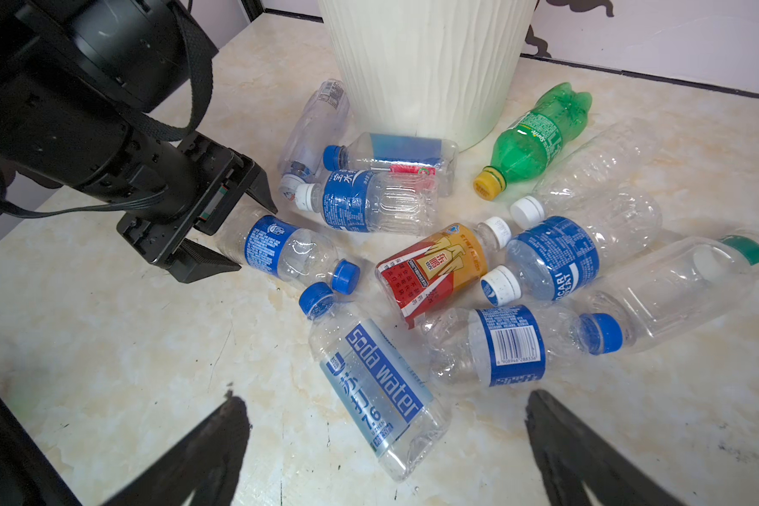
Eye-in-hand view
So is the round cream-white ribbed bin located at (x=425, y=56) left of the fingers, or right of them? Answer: right
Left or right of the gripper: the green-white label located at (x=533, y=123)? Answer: right
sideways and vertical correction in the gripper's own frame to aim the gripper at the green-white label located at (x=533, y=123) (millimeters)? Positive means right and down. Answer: 163, -56
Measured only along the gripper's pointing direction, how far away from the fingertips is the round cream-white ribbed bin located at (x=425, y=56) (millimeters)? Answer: 247
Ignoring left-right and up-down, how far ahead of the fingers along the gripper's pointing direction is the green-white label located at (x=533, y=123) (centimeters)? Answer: 27
